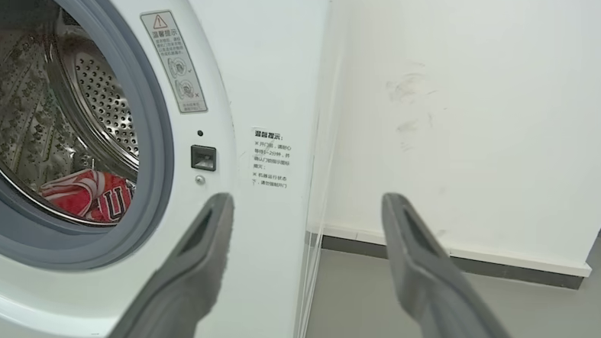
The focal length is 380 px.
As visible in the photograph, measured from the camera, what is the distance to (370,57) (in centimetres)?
86.1

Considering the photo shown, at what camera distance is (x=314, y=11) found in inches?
10.25

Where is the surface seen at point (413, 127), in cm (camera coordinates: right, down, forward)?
(26.8, -10.0, 90.1)

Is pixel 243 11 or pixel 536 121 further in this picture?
pixel 536 121

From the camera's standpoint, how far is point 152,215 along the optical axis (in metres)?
0.374

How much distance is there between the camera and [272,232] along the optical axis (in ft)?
1.097

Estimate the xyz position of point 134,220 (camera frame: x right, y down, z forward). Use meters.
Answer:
(-0.166, 0.051, 0.376)

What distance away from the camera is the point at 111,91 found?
2.546ft

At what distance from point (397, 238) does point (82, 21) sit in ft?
1.063

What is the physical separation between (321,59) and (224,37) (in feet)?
0.235

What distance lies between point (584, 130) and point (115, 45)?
94.6cm

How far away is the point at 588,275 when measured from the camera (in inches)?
37.05

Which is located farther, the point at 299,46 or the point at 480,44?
the point at 480,44

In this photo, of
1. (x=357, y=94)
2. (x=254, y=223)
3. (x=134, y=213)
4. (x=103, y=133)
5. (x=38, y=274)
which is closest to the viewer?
(x=254, y=223)

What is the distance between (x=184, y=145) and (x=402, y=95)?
2.149 ft

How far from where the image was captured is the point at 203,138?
0.332 metres

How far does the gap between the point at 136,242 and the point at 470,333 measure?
384 millimetres

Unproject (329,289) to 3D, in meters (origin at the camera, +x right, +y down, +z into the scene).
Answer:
(0.070, 0.293, 0.907)

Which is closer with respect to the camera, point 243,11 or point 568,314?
point 243,11

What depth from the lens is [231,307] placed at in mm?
376

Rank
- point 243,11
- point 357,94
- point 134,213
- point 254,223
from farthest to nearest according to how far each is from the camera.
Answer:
point 357,94 > point 134,213 > point 254,223 > point 243,11

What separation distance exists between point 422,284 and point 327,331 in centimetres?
77.0

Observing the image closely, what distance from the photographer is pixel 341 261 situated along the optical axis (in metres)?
1.010
